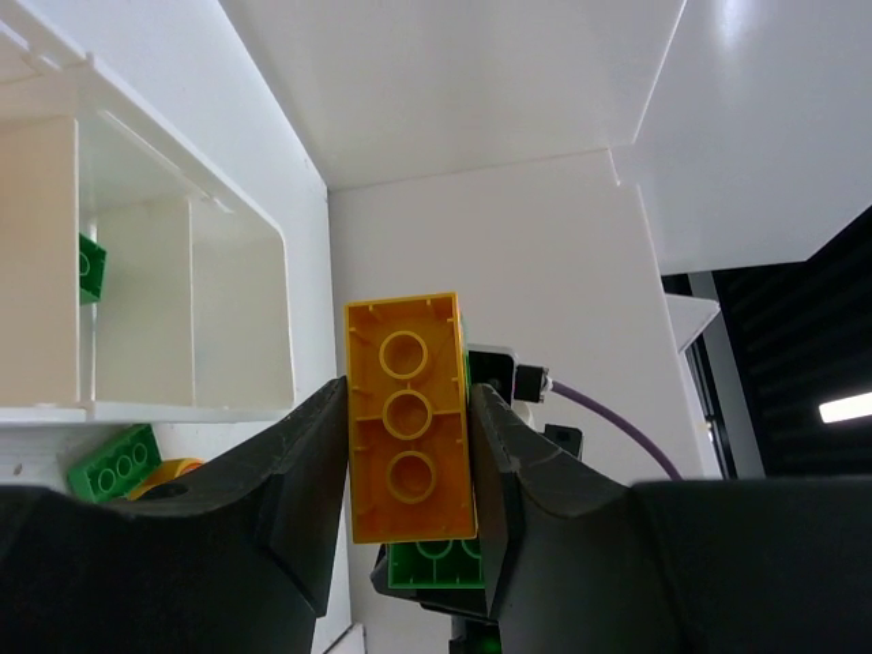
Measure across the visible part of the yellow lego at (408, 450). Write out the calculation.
True size ≈ 6.2 cm
Endpoints: (400, 299), (414, 540)
Size in pixels = √((414 - 400)² + (540 - 299)²) = 241 px
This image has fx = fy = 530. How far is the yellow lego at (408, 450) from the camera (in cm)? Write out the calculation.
Distance = focal length × true size / size in pixels = 530 × 6.2 / 241 = 13.6 cm
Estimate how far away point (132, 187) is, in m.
0.294
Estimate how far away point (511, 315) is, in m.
0.875
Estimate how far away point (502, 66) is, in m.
0.726
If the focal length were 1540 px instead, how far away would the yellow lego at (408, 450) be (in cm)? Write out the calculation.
Distance = focal length × true size / size in pixels = 1540 × 6.2 / 241 = 39.6 cm
